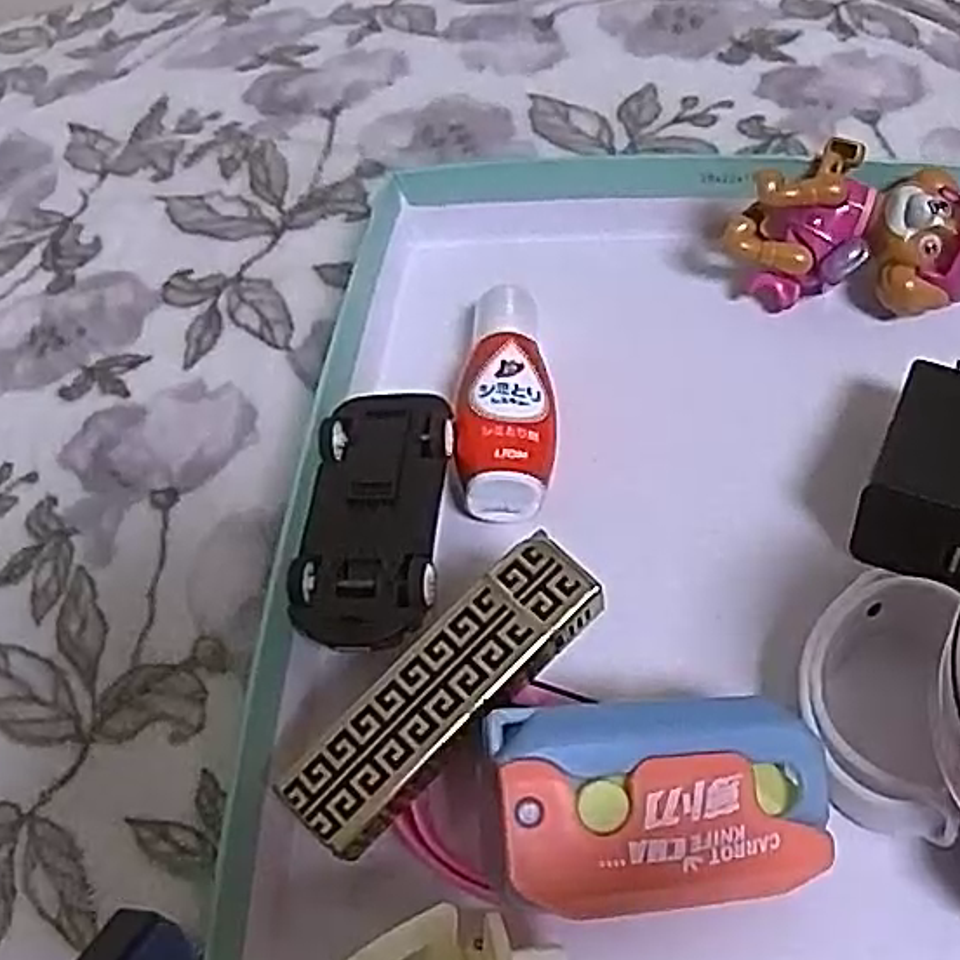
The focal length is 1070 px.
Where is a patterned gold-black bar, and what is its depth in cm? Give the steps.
Position in the image: (538, 593)
Endpoints: (305, 827), (570, 558)
Apparent size = √((570 − 305)² + (827 − 558)²) = 378 px
True size ≈ 8.0 cm
Distance = focal length × true size ÷ apparent size = 1070 × 8.0 ÷ 378 = 22.6 cm
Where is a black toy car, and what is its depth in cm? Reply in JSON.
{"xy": [364, 569], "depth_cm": 25.5}
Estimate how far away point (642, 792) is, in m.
0.20
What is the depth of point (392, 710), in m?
0.22
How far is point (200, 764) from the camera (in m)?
0.26
